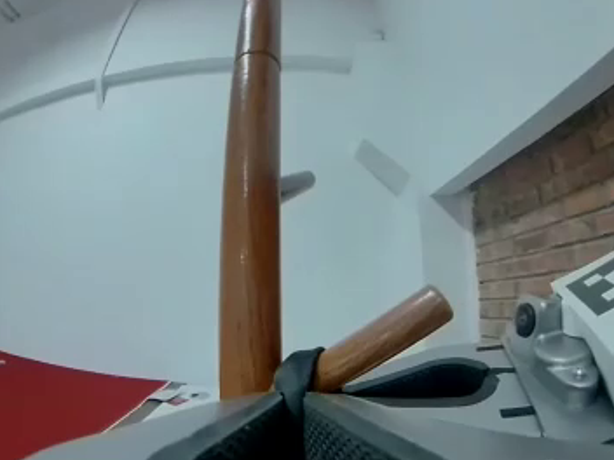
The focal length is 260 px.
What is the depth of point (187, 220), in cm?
87.3
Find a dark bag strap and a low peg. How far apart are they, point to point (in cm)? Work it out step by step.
Dark bag strap: pixel (297, 387), depth: about 9.1 cm
Low peg: pixel (381, 338), depth: about 9.3 cm
Offset in the image plane: about 3.6 cm
Depth offset = 9.3 - 9.1 = 0.2 cm
Straight-line distance = sqrt(offset in the image plane^2 + depth offset^2) = sqrt(3.6^2 + 0.2^2) = 3.6 cm
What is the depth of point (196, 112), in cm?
90.9
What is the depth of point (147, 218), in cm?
87.0
